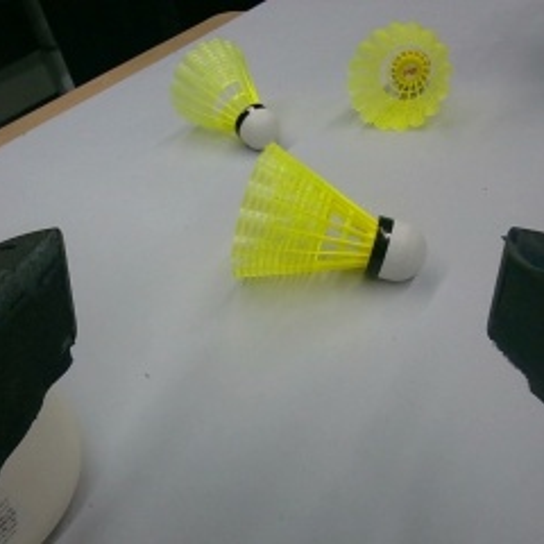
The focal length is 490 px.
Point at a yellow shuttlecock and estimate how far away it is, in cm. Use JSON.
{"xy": [400, 69], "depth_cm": 32.0}
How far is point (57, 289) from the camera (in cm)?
8.8
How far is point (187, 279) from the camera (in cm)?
24.8
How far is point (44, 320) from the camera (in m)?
0.083
